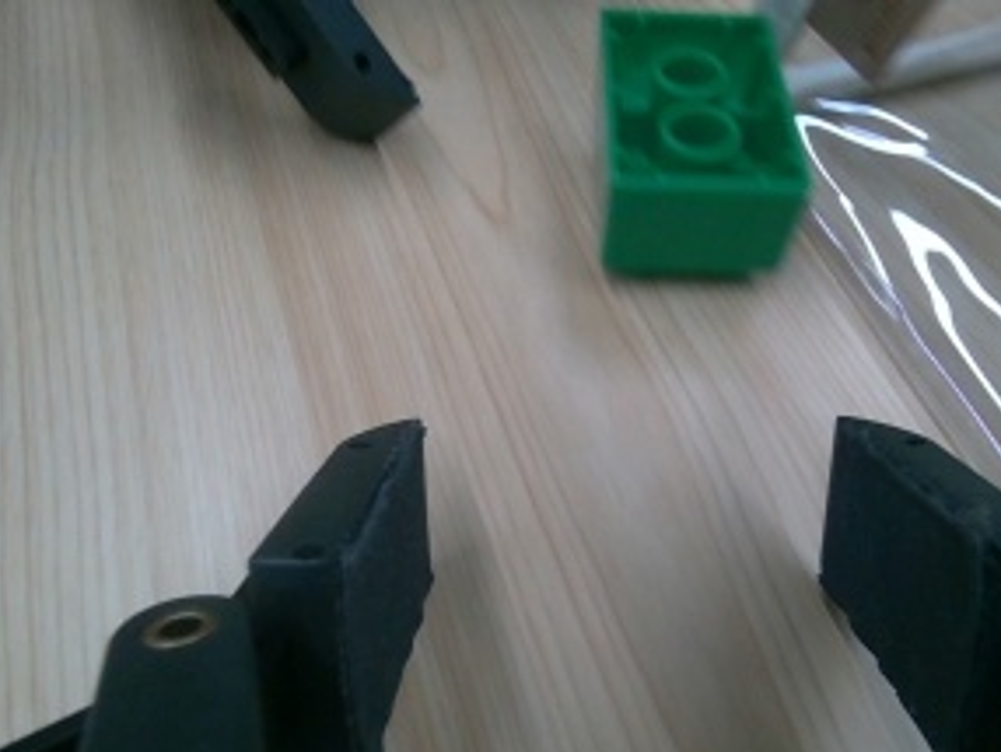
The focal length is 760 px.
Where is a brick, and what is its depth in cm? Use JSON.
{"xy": [701, 148], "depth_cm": 12.7}
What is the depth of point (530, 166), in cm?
15.1
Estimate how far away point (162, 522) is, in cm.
11.0
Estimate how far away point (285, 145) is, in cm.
15.2
